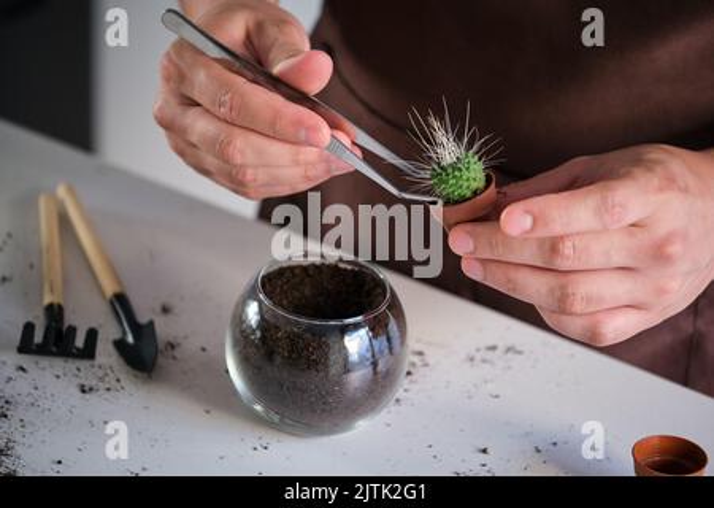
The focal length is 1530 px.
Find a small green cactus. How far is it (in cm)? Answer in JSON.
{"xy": [451, 157], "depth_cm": 86.2}
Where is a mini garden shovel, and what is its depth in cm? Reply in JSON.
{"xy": [111, 289], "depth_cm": 97.3}
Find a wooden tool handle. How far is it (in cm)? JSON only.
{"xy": [89, 242], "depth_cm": 101.3}
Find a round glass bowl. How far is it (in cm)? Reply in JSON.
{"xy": [318, 345], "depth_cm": 83.7}
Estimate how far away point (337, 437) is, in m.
0.882
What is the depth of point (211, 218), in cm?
108.9
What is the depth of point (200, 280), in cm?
101.5
